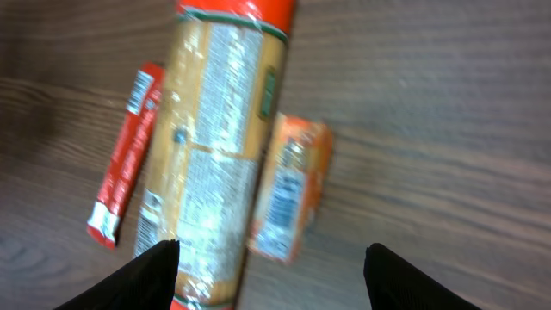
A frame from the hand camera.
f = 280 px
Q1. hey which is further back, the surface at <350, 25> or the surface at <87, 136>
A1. the surface at <87, 136>

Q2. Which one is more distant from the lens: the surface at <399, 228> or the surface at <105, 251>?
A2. the surface at <105, 251>

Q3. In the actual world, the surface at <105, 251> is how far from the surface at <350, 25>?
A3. 10.5 inches

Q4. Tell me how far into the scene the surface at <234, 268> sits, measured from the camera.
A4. 7.3 inches

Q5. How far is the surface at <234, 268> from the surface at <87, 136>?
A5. 7.1 inches

